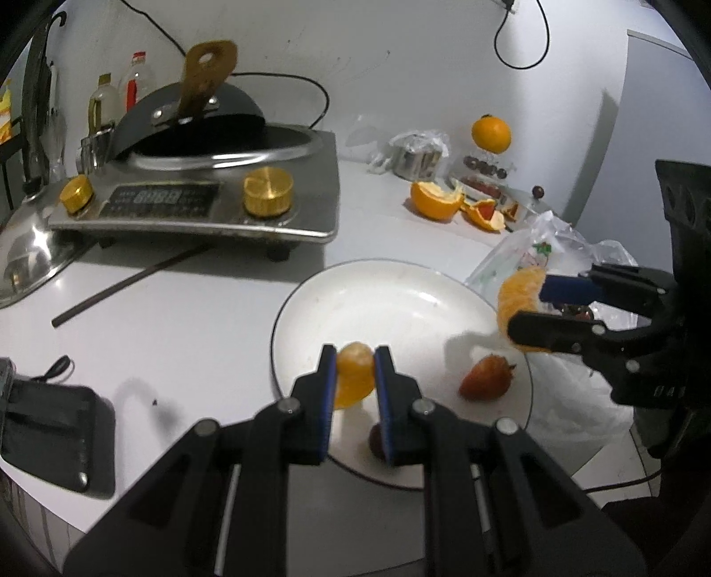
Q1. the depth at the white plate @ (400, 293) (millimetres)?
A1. 235 mm

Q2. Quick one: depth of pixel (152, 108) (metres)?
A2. 0.231 m

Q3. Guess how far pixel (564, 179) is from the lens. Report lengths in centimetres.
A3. 72.2 cm

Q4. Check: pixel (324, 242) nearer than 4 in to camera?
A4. No

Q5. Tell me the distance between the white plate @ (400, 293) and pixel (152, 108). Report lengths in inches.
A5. 15.7 in

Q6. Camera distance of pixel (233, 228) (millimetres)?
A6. 185 mm

